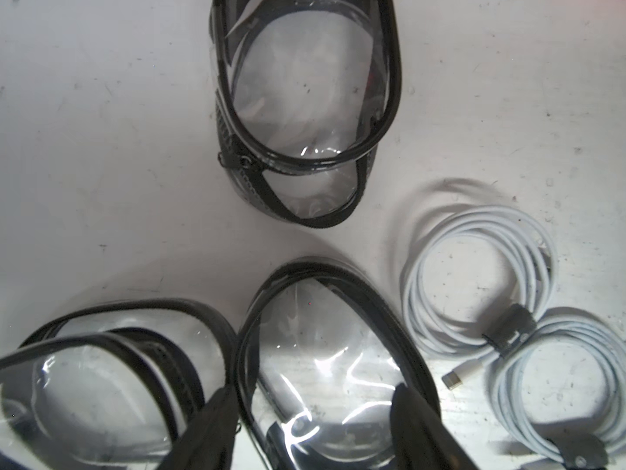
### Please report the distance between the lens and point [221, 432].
0.082 m

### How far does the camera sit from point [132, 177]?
0.144 m

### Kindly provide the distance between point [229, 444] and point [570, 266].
0.176 m

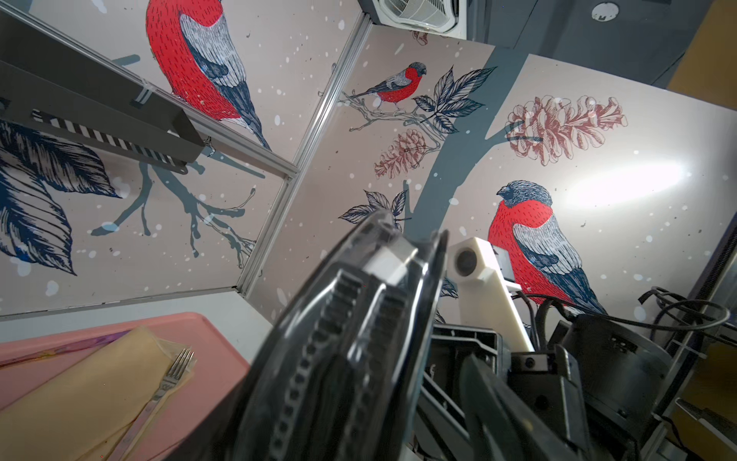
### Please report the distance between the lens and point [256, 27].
0.604 m

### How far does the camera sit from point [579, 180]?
0.596 m

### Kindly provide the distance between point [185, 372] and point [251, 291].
0.446 m

